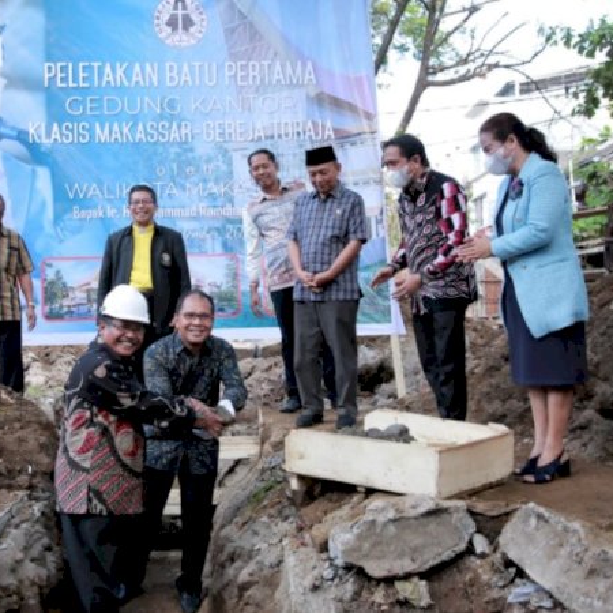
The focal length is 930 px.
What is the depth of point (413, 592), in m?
3.908
